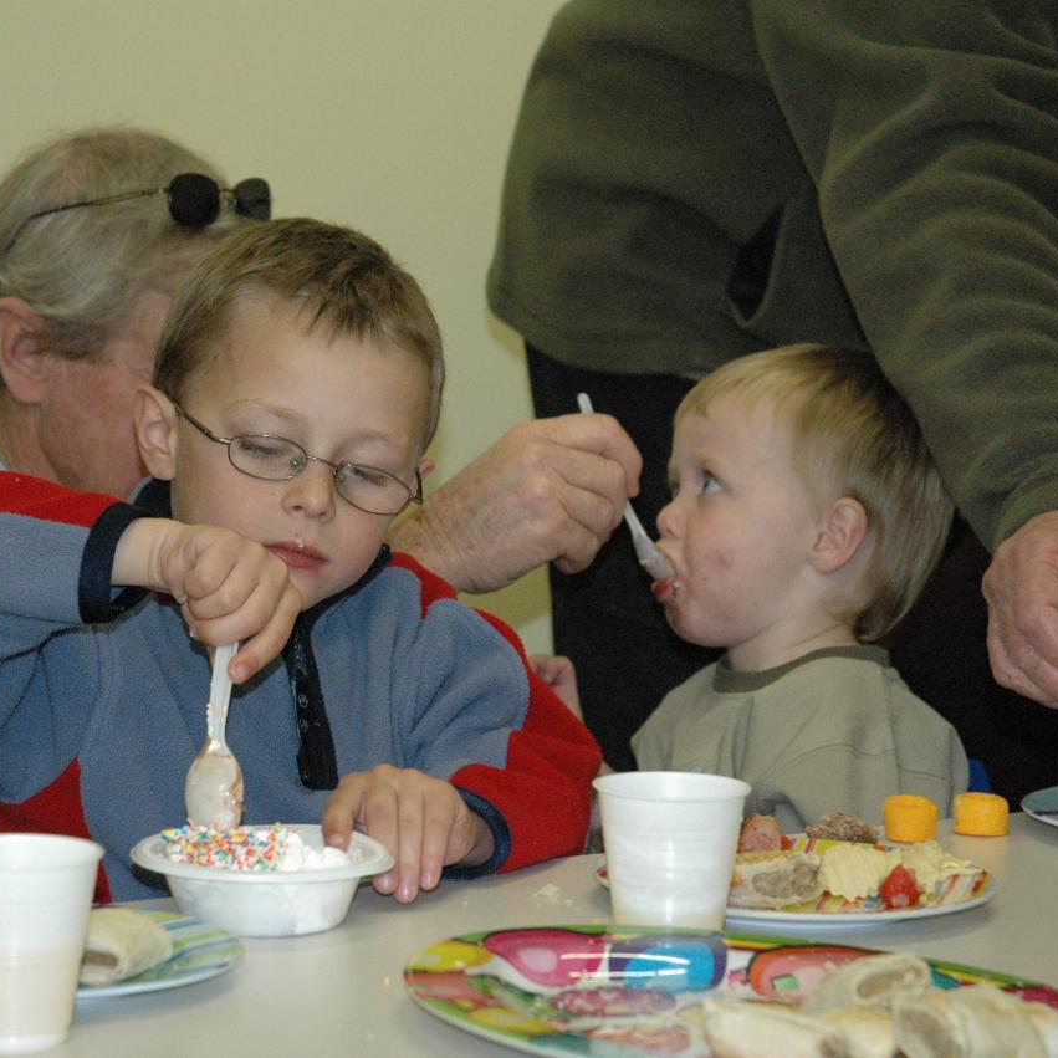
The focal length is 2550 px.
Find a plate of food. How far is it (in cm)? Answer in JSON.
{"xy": [747, 1001], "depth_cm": 96.6}
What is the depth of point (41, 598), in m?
1.241
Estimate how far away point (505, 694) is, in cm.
149.9
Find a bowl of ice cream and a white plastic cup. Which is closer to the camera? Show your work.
Bowl of ice cream: pixel (261, 874), depth ≈ 108.6 cm
White plastic cup: pixel (13, 934), depth ≈ 92.0 cm
Compare the depths: 92.0 < 108.6
Closer: white plastic cup
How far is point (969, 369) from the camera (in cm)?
162.9
